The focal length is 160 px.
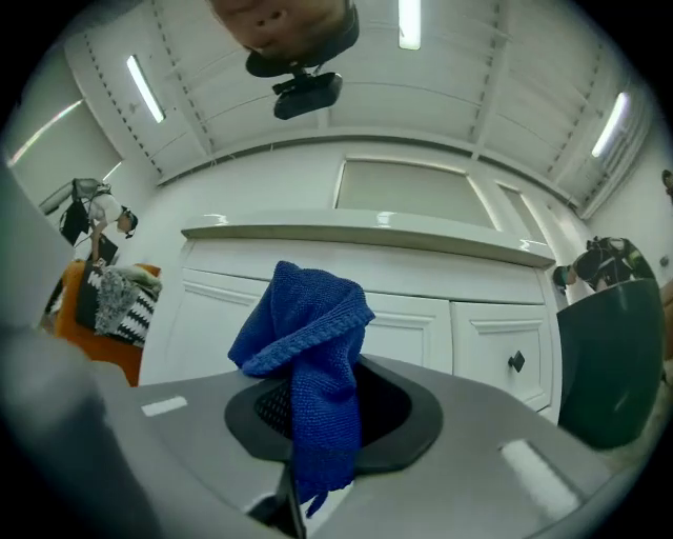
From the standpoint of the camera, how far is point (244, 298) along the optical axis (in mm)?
261

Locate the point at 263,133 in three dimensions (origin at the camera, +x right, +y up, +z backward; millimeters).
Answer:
(-1002, 1902, -1634)

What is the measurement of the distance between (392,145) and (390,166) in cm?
39.0

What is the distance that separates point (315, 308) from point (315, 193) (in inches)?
50.70

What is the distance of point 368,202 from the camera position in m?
1.27

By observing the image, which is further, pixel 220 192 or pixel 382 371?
pixel 220 192

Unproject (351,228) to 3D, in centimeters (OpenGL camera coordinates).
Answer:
(2.5, 7.5, -26.5)

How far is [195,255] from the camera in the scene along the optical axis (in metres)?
0.31

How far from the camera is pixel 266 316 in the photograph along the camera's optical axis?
91 mm

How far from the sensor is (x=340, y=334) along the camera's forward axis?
7.5cm

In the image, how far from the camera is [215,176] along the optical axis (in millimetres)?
1638

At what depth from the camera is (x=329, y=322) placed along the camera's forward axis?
0.250ft

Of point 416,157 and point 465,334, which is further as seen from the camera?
point 416,157

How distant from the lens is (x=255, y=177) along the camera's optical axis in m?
1.42

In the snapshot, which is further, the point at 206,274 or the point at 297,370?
the point at 206,274

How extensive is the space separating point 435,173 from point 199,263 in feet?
7.25

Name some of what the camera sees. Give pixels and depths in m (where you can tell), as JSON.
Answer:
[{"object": "cloth", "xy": [310, 363], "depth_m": 0.073}, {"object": "cabinet", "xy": [464, 317], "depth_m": 0.210}, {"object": "dark bin", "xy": [615, 359]}]

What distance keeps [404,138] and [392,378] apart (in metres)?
2.35
